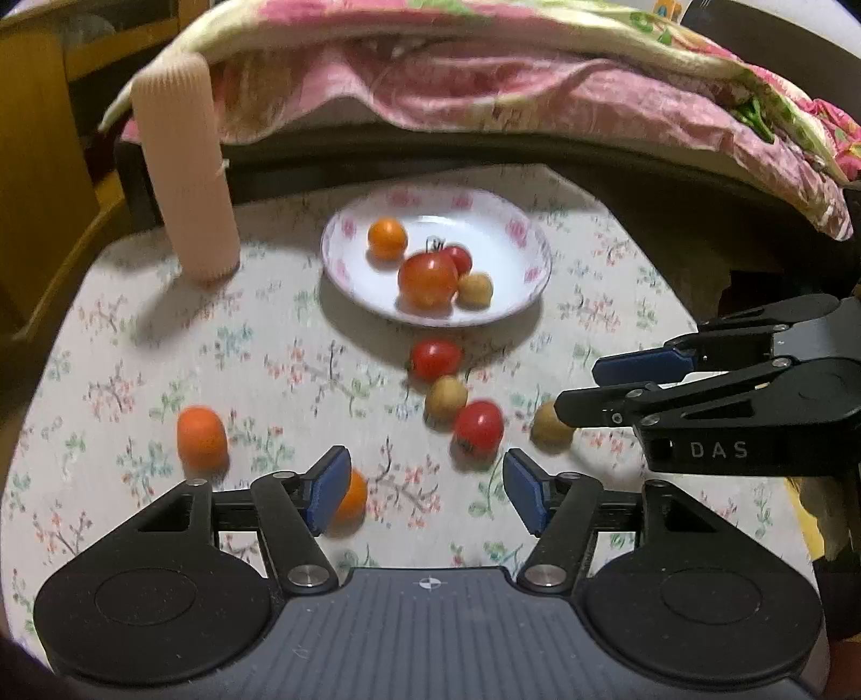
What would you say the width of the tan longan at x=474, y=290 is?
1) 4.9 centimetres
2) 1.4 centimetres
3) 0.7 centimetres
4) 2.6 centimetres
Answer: 4
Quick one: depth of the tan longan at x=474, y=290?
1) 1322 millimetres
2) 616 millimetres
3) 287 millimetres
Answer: 3
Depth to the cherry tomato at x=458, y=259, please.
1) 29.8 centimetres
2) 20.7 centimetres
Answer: 1
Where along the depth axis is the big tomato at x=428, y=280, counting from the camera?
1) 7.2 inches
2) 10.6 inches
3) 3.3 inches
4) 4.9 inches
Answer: 2
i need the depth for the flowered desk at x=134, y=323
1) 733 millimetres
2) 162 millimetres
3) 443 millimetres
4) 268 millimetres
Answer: 4
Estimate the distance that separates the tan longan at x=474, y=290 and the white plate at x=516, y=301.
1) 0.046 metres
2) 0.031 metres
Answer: 2
